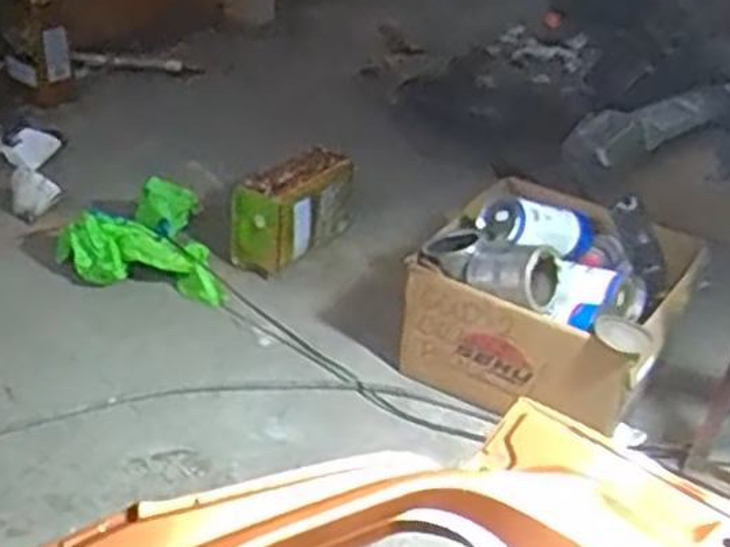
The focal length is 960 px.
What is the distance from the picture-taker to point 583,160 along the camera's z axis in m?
2.13

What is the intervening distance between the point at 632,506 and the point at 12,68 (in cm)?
191.6

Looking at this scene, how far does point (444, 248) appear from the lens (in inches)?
61.30

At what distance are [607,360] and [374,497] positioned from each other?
21.47 inches

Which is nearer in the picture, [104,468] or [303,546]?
[303,546]

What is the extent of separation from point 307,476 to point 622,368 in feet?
1.91

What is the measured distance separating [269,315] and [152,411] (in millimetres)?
314

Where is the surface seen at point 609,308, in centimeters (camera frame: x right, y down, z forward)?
(36.3, 5.6, 145.2)

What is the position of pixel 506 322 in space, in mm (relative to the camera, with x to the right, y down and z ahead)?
(211, 76, 1449)

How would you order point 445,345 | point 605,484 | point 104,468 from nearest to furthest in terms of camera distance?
point 605,484 → point 104,468 → point 445,345

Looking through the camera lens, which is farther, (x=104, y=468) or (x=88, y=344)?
(x=88, y=344)

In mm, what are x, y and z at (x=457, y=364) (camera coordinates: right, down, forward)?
(146, 146, 1523)

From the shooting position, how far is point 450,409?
1514mm

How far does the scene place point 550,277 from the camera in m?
1.51

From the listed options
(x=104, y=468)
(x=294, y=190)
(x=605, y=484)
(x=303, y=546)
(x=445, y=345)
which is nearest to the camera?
(x=303, y=546)

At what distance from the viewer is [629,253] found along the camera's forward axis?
63.31 inches

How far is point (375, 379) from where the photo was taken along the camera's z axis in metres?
1.57

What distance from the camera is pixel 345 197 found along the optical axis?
1879mm

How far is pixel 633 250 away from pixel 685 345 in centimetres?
27.6

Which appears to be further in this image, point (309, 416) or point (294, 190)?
point (294, 190)

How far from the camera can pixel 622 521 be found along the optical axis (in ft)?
3.24

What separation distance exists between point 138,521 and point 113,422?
0.59 metres

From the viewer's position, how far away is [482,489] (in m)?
1.01
